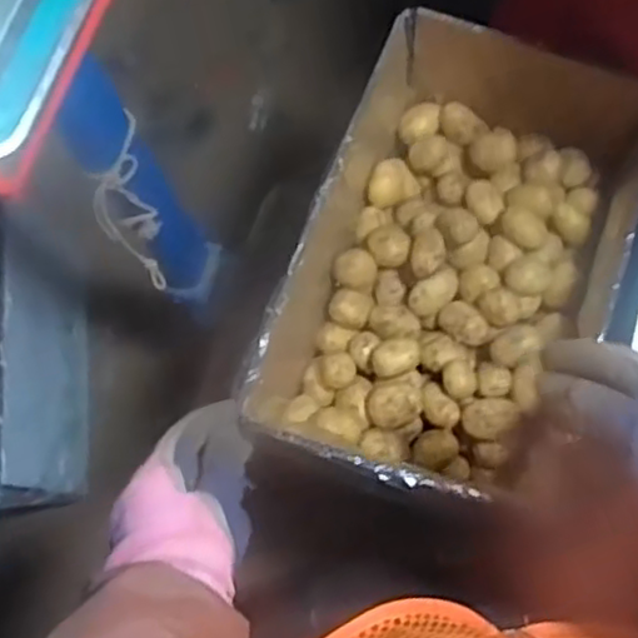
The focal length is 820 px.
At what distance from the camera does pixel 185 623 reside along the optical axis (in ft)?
1.408

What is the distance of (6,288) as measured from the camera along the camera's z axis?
1123 millimetres

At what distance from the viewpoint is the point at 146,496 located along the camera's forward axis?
49.7 cm

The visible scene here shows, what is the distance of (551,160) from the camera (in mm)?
783

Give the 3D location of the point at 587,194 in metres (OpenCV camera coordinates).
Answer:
(0.278, -0.128, 0.804)

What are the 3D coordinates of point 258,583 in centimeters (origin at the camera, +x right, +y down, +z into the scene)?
(-4.6, 22.4, 71.8)

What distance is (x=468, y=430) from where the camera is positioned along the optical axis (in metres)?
0.765

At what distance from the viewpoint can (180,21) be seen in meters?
1.603

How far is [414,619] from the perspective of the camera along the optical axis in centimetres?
52.0

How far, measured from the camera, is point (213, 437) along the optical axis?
21.53 inches

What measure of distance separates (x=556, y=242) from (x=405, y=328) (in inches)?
6.86

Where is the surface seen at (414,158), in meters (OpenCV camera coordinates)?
(0.104, -0.167, 0.835)

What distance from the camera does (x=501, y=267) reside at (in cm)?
80.5
